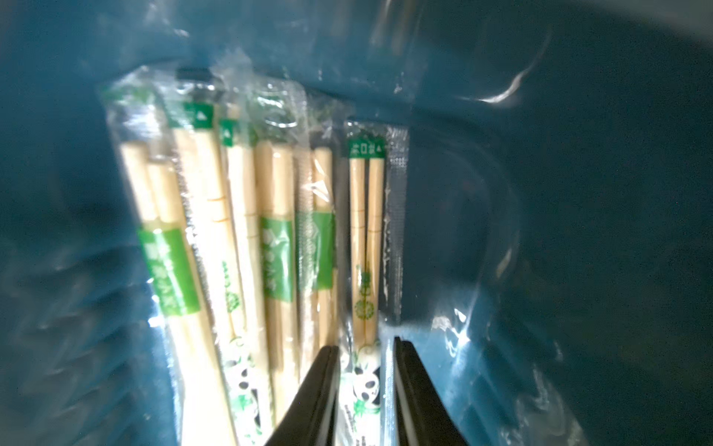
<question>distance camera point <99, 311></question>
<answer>Estimated at 8.6 cm.</answer>
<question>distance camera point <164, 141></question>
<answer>Estimated at 7.2 cm.</answer>
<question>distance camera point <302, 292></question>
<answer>Estimated at 8.9 cm.</answer>
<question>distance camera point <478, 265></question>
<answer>Estimated at 10.1 cm.</answer>
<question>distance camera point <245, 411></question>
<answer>Estimated at 9.8 cm.</answer>
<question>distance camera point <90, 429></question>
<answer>Estimated at 9.1 cm.</answer>
